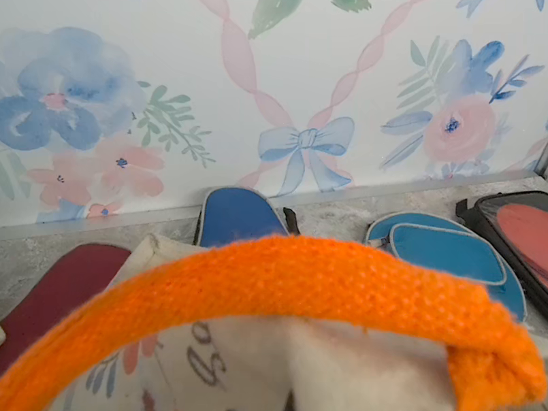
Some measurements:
the point at (472,226)/the maroon case at (69,294) closer to camera	The maroon case at (69,294).
nearest to cam (the point at (308,111)|the point at (245,11))	The point at (245,11).
3D dist the point at (22,221) to the maroon case at (69,294)	17 centimetres.
deeper of the point at (156,186) and the point at (397,173)	The point at (397,173).
depth at the point at (22,221)	57 centimetres.
